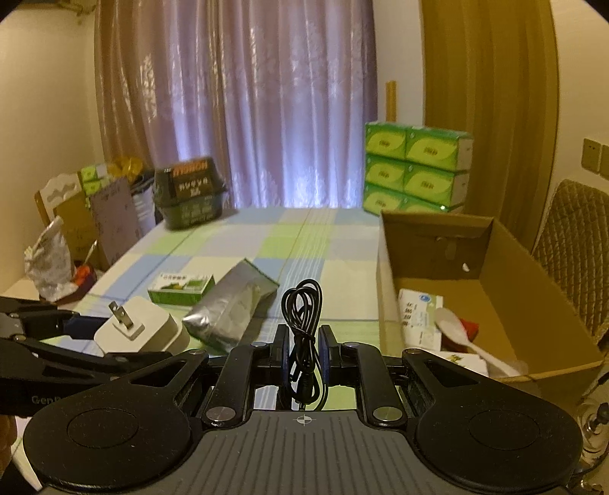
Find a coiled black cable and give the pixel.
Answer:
(302,323)

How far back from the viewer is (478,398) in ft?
0.182

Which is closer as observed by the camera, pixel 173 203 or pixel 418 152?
pixel 418 152

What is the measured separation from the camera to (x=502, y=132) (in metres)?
0.617

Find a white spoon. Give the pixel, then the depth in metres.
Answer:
(464,340), 0.322 metres

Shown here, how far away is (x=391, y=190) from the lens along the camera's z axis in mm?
676

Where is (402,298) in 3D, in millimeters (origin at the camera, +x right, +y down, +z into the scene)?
(149, 52, 408)

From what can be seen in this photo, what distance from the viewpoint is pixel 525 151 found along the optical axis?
63.2 centimetres

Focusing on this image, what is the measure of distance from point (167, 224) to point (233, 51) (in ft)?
3.845

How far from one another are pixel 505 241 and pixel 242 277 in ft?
1.389

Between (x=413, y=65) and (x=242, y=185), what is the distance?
119.2 centimetres

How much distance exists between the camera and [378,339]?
14.93 inches

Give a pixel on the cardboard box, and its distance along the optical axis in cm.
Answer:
(506, 267), 36.5 cm

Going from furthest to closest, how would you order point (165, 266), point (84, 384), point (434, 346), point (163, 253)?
point (163, 253) → point (165, 266) → point (434, 346) → point (84, 384)

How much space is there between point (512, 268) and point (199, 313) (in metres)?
0.461

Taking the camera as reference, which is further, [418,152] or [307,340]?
[418,152]

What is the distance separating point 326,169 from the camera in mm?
1561

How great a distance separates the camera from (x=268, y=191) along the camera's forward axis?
5.392 feet

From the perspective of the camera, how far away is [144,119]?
141.7cm

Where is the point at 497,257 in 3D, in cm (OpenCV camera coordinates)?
(32.6, -1.2, 39.9)
